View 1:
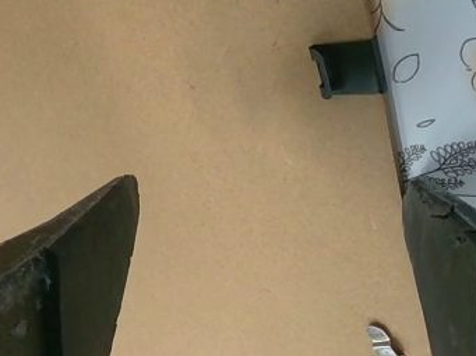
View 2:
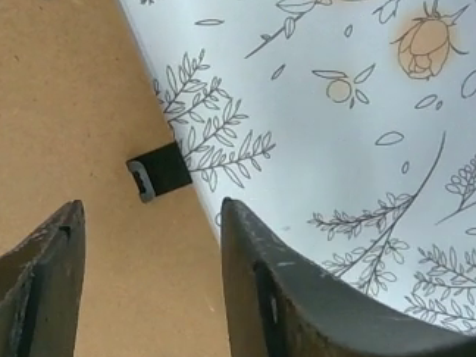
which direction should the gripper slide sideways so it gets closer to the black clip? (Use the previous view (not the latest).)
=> right
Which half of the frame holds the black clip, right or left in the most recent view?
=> left
